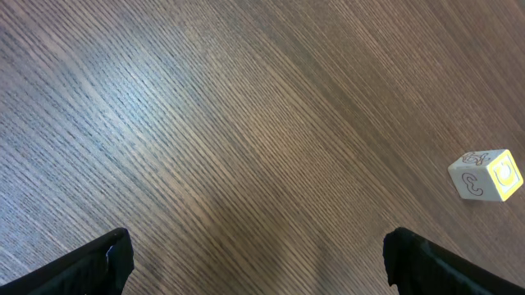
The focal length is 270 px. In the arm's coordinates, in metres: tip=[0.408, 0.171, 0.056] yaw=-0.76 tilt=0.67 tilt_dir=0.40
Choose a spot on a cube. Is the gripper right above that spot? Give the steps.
Cube: pixel (487, 179)
Going straight down, the gripper lands at: (226, 219)
Error right in the picture ≈ 0.187 m
Error up in the picture ≈ 0.026 m
Picture right, in the arm's axes = (cos(yaw), sin(yaw)) = (cos(-0.76), sin(-0.76)) = (0.725, -0.689)
Picture up, in the arm's axes = (-sin(yaw), cos(yaw)) = (0.689, 0.725)
Move = error right × picture right + error up × picture up = 0.187 × (0.725, -0.689) + 0.026 × (0.689, 0.725) = (0.153, -0.110) m
Target = tip + move = (0.408, 0.171) + (0.153, -0.110) = (0.561, 0.061) m
Distance to move = √(0.153² + (-0.110)²) = 0.188 m
Lined up (within 0.02 m)? 0.188 ≥ 0.02, so no
